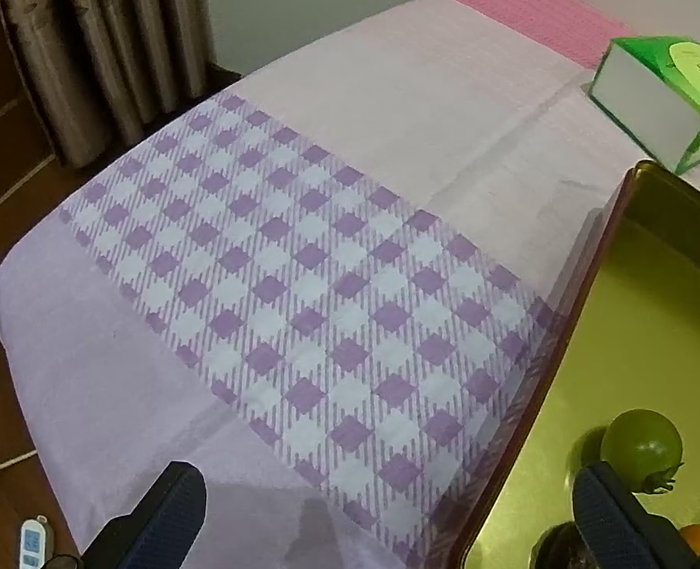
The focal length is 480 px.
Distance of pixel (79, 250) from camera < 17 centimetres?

No

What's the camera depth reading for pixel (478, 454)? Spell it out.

Eighteen centimetres

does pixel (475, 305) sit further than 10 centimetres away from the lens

Yes

